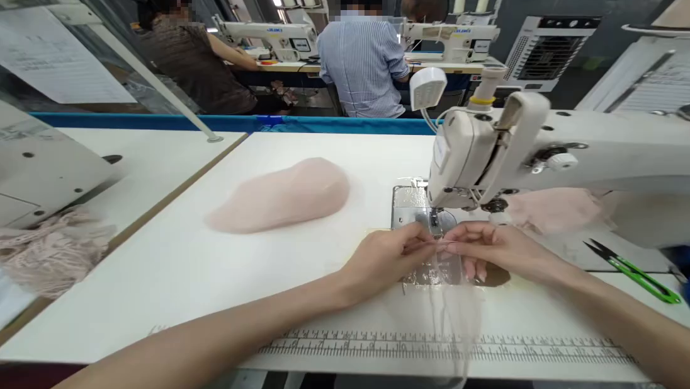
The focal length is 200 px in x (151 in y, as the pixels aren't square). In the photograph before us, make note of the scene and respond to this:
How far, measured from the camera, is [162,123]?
20.66 inches

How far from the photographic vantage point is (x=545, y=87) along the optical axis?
151.0 cm

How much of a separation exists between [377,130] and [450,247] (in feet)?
1.718

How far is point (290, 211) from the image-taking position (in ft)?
1.038

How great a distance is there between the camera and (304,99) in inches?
60.56

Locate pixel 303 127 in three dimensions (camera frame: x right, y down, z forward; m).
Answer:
(-0.123, -0.277, 0.661)

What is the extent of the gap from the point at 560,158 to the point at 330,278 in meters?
0.237

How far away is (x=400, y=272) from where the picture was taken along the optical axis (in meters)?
0.205

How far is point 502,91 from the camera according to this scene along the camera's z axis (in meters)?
0.149

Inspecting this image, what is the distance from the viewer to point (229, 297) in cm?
33.2

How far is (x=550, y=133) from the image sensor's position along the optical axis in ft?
0.359

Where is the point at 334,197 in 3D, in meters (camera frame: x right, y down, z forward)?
(-0.013, 0.006, 0.323)

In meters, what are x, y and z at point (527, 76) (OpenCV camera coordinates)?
(1.647, -1.432, 1.456)

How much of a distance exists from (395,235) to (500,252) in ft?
0.371

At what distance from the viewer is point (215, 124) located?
69.1 centimetres

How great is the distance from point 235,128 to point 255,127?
0.058 metres
